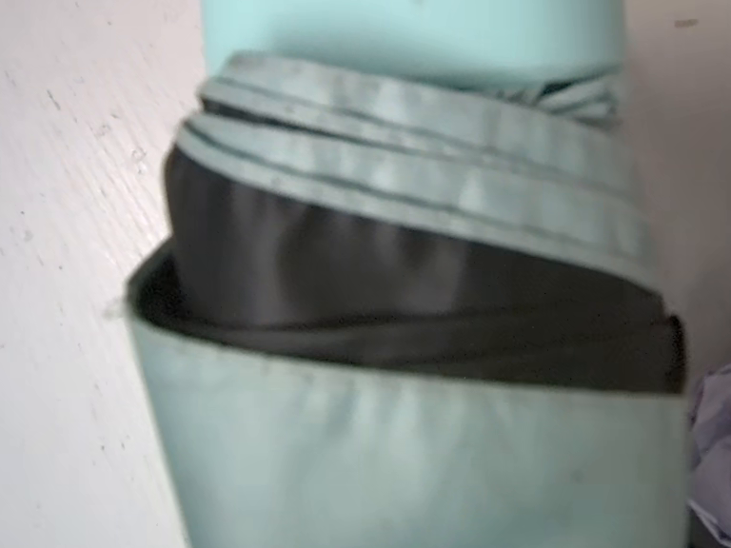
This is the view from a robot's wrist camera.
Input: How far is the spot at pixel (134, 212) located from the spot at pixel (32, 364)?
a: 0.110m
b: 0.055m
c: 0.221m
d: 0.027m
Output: b
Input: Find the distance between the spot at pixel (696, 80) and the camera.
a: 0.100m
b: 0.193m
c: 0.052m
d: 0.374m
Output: b
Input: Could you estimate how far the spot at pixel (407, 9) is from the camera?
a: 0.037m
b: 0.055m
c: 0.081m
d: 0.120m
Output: b
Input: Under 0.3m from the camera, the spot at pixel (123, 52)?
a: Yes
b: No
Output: a
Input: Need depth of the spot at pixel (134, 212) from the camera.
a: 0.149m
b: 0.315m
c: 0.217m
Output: c
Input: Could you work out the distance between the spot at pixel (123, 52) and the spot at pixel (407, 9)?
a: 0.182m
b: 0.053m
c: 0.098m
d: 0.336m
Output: a
